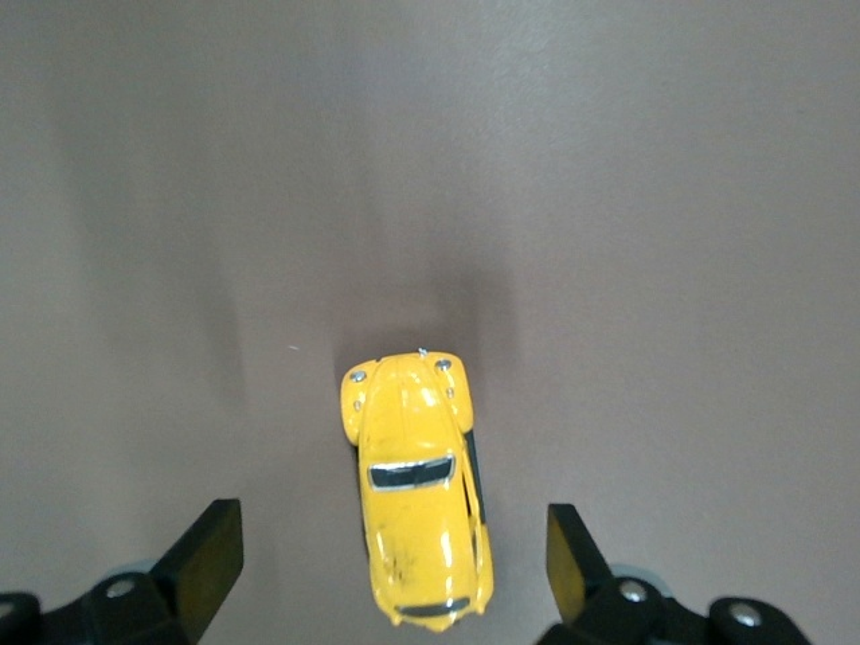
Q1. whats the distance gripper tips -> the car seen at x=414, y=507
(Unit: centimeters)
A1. 0.6 centimeters

